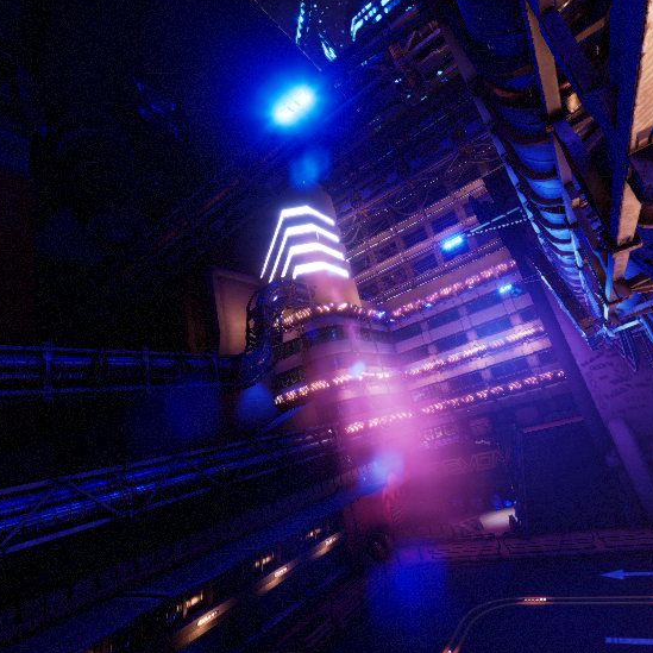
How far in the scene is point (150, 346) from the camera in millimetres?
49801

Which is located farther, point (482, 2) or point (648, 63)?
point (482, 2)

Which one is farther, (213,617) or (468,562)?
(468,562)

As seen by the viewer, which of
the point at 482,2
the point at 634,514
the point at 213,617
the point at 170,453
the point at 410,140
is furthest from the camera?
the point at 410,140

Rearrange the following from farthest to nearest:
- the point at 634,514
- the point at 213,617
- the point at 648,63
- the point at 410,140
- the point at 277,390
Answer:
the point at 410,140
the point at 277,390
the point at 634,514
the point at 213,617
the point at 648,63

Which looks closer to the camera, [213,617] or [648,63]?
[648,63]

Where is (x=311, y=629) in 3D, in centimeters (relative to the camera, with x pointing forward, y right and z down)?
(1991, -73, 1531)

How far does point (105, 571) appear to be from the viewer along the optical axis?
16.9m

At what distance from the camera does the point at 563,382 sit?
37246mm

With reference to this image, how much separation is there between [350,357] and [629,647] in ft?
93.5

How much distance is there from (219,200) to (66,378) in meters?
12.8

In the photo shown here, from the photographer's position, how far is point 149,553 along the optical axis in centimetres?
1843

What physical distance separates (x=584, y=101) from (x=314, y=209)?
151 feet

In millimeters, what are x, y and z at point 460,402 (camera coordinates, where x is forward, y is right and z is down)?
(42272, 15118, 8465)

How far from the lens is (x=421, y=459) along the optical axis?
4043cm

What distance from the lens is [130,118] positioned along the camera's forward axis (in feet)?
183

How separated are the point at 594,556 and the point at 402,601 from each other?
11.0m

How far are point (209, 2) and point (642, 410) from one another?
234 feet

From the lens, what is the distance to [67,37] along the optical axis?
4622cm

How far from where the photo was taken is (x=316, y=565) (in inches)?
1059

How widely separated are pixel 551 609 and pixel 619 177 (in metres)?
21.5

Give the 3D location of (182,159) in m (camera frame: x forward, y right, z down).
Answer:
(64.21, -24.07, -28.09)

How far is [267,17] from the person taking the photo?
66371mm
